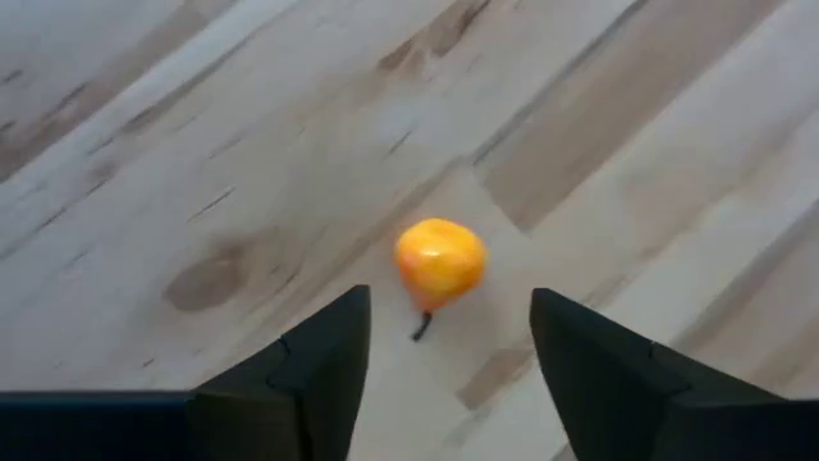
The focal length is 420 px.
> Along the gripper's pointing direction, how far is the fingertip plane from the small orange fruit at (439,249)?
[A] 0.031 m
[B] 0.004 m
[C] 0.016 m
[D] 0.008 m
[A] 0.031 m
